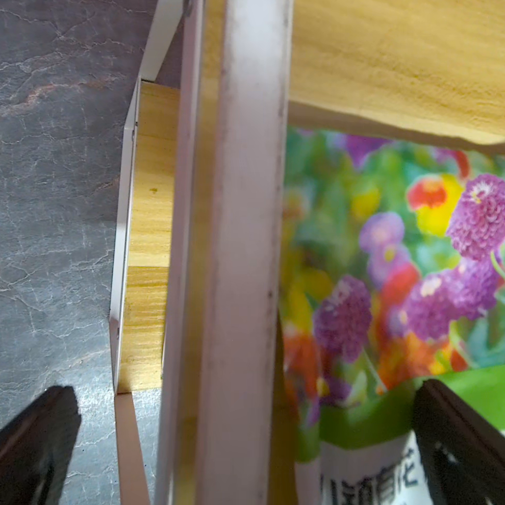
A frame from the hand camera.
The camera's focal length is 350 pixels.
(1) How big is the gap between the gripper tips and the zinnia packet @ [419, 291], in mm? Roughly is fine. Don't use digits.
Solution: fifty-four millimetres
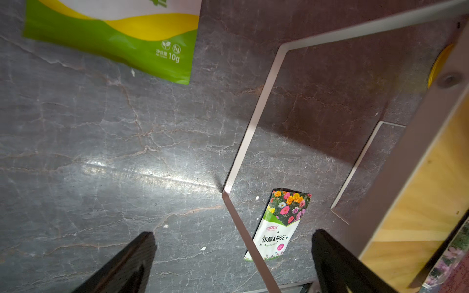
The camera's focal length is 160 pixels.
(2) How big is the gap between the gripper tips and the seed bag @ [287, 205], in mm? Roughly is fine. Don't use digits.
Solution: two hundred thirty-seven millimetres
